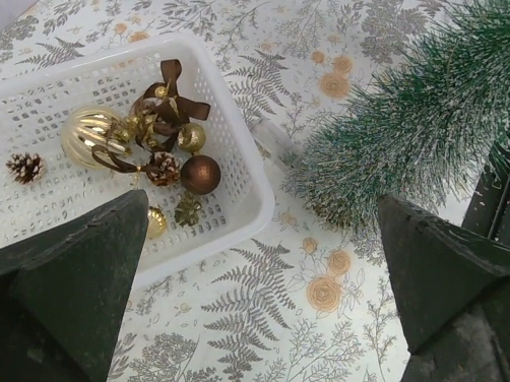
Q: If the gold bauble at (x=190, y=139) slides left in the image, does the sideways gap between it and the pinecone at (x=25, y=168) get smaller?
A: yes
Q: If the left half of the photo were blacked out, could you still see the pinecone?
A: no
